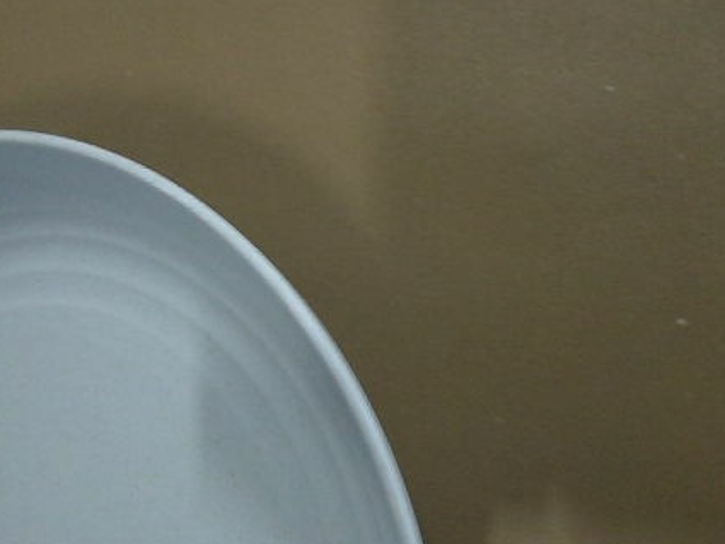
1. Estimate how far from the lens point (x=132, y=19) is.
1. 20.9 cm
2. 42.3 cm
1
2. point (x=461, y=283) further than 40 cm from cam
1. Yes
2. No
2
3. Is distance camera to point (x=579, y=394) smaller than 30 cm?
1. No
2. Yes
2
